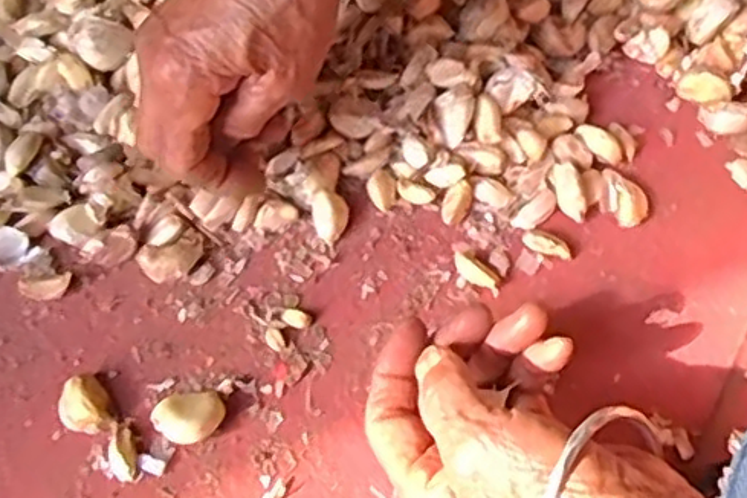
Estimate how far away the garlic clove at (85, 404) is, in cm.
36.8
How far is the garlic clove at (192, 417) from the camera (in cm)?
36.5
